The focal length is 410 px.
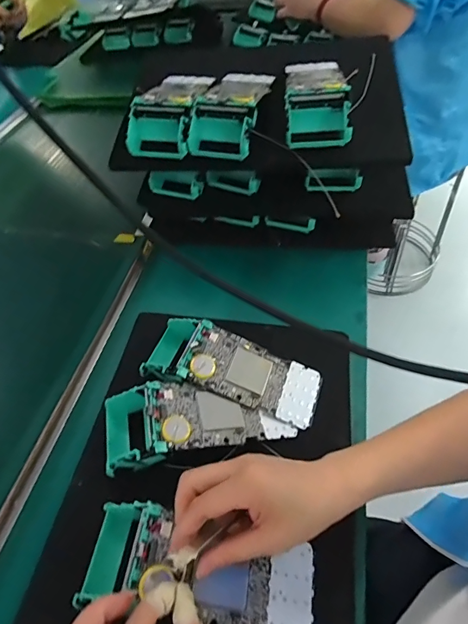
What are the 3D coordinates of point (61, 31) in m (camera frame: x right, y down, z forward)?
(-0.543, -0.880, 1.295)

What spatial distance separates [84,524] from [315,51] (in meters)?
0.61

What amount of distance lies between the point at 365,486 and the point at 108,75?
1211 millimetres

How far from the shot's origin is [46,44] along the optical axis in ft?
4.42

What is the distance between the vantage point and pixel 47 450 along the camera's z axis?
16.36 inches

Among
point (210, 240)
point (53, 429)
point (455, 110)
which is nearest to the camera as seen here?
point (53, 429)

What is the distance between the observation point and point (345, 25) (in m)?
0.96

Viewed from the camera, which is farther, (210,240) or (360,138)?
(210,240)

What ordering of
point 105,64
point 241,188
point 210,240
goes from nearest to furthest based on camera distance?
point 241,188
point 210,240
point 105,64

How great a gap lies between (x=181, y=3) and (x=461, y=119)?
778 millimetres

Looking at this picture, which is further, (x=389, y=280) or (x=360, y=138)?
(x=389, y=280)

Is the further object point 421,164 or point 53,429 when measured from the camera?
point 421,164

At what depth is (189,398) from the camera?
0.39 m

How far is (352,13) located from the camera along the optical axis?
926mm

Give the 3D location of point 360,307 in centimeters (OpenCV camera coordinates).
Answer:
(15.5, -0.5, 50.7)

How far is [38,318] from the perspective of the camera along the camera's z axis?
2.166ft

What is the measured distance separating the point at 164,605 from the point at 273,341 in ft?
0.92

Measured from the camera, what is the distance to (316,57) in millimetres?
544

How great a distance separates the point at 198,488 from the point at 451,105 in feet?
3.56

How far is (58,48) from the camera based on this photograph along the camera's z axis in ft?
4.39

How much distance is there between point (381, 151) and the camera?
0.45 metres

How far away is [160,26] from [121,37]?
10.6 centimetres

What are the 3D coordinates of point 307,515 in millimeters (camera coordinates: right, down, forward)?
(50, 139, 281)
